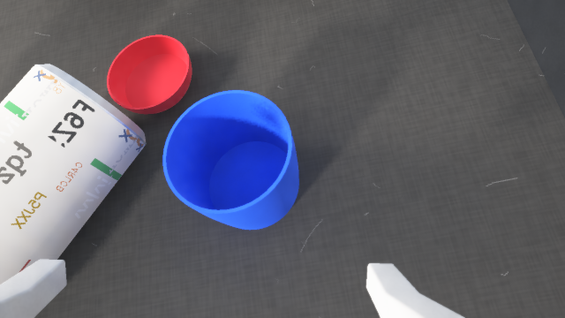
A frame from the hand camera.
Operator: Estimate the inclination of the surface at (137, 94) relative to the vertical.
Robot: Approx. 90 degrees
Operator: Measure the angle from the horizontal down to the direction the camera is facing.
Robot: Approx. 65 degrees
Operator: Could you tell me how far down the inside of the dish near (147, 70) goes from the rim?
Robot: Approx. 1.2cm
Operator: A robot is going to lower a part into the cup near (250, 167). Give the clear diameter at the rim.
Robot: Approx. 5.5cm
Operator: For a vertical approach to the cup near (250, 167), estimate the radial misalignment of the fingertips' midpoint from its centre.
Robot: Approx. 5.7cm
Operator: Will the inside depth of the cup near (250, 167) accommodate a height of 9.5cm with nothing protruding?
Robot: No
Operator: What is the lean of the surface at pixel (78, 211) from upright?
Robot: Approx. 4 degrees
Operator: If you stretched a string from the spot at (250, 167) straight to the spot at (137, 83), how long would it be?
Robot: Approx. 9.8cm
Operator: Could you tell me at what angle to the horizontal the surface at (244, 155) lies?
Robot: Approx. 0 degrees
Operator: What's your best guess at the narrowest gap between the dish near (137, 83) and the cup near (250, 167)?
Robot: Approx. 4.1cm
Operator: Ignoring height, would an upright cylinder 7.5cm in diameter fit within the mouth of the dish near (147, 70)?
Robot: No
